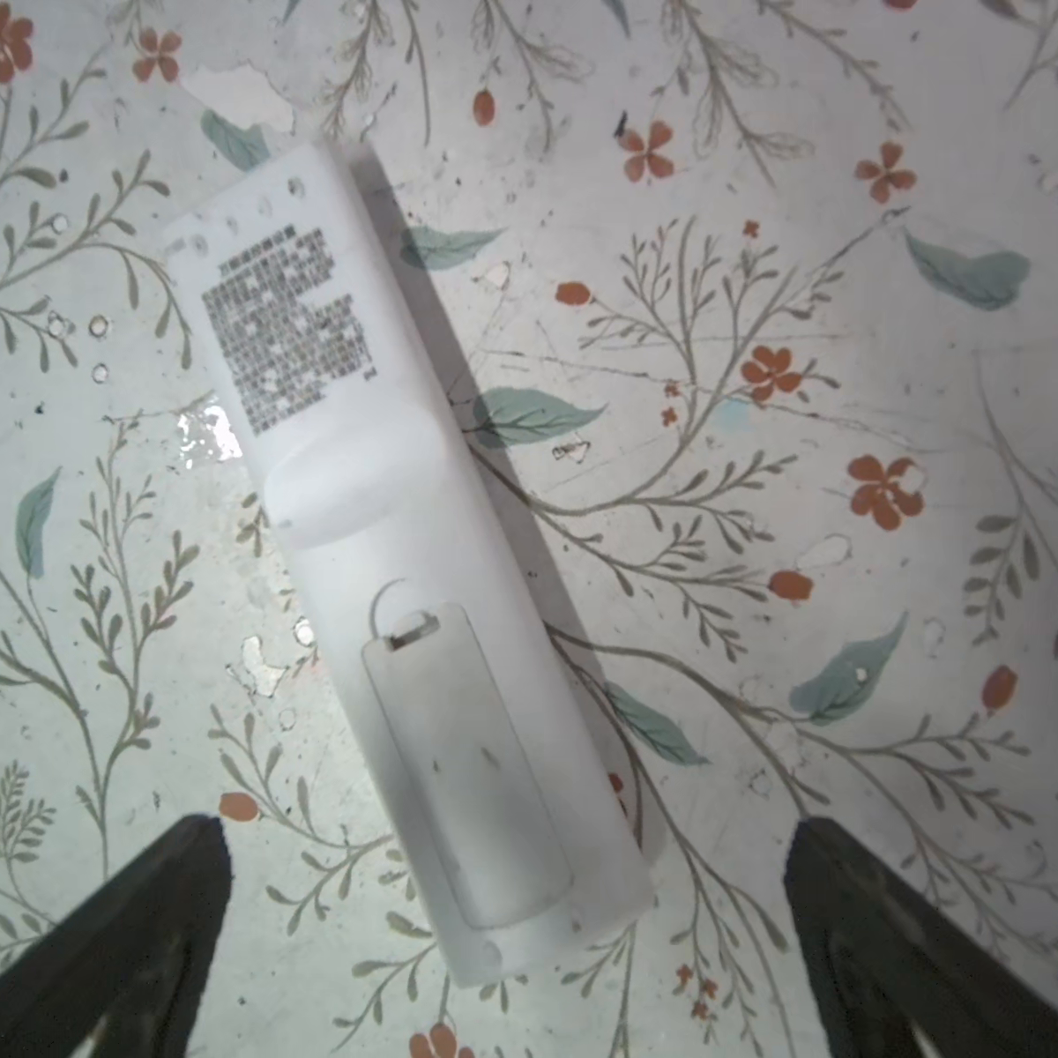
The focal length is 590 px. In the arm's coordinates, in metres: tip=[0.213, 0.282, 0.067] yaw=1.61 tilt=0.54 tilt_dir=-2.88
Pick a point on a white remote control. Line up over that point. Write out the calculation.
White remote control: at (530, 872)
Going straight down, the gripper lands at: (521, 790)
Offset right in the image ≈ 0.001 m
Offset up in the image ≈ -0.016 m
Image right, in the arm's axes = (cos(yaw), sin(yaw)) = (cos(1.61), sin(1.61)) = (-0.039, 0.999)
Image up, in the arm's axes = (-sin(yaw), cos(yaw)) = (-0.999, -0.039)
Move = offset right × image right + offset up × image up = 0.001 × (-0.039, 0.999) + (-0.016) × (-0.999, -0.039) = (0.016, 0.002) m
New position = tip + move = (0.213, 0.282) + (0.016, 0.002) = (0.229, 0.284) m
Length of the move = √(0.016² + 0.002²) = 0.016 m
Lined up before moving (within 0.02 m)? 0.016 < 0.02, so yes
